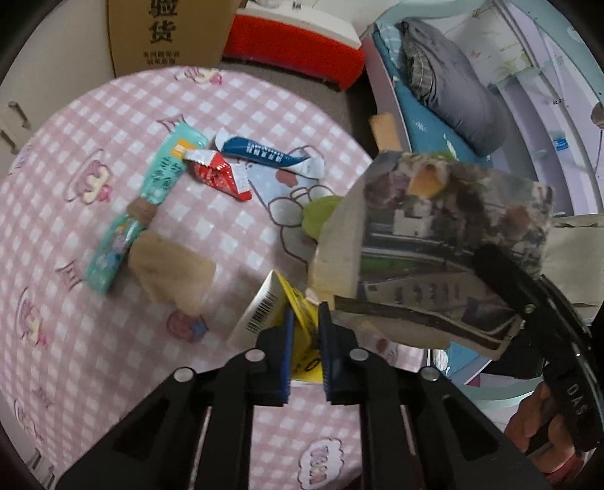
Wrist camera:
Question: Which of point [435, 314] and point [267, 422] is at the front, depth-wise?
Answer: point [435, 314]

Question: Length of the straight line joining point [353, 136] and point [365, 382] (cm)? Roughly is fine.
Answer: 136 cm

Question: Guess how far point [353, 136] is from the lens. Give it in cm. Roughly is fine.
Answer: 119 cm

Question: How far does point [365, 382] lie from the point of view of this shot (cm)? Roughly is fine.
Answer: 7 cm

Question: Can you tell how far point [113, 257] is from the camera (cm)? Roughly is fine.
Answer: 12 cm

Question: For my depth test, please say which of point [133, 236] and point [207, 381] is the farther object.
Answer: point [133, 236]

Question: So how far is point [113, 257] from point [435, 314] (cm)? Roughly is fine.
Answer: 21 cm

